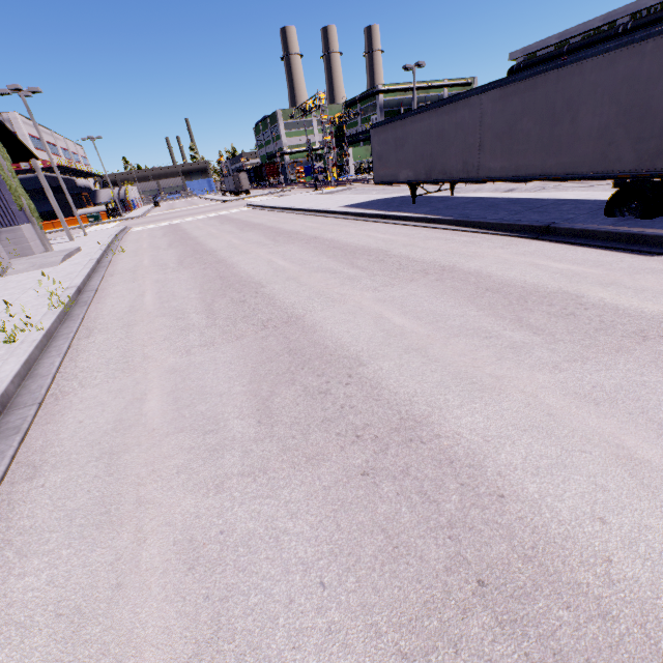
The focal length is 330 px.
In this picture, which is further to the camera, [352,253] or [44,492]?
[352,253]

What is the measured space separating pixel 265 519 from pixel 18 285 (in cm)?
1409

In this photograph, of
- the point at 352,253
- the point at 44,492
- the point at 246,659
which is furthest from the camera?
the point at 352,253

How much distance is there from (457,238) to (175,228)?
21.7 metres

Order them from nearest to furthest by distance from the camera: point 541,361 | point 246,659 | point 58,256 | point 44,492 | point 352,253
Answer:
point 246,659
point 44,492
point 541,361
point 352,253
point 58,256

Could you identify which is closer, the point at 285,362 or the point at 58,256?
the point at 285,362

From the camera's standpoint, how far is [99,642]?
2.02 metres

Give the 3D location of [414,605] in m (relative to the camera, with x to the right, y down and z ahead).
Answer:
(0.49, 1.62, 1.96)

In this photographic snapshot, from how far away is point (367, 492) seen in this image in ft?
8.78

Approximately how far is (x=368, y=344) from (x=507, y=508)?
2.77m

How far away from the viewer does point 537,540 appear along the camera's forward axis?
85.8 inches

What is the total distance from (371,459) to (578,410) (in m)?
2.02

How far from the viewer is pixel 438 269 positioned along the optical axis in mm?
7398

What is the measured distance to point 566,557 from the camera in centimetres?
207

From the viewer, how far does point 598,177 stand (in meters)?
8.28

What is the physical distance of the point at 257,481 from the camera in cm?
294

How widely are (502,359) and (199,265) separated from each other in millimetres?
10305

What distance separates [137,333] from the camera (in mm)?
6582

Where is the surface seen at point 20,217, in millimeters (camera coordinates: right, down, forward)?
(-15964, -5870, 17000)

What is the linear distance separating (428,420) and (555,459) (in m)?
1.06

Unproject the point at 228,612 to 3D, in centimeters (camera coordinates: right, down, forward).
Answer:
(-64, 175, 206)

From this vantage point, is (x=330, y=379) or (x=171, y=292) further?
(x=171, y=292)

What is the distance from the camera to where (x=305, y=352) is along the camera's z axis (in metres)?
4.89
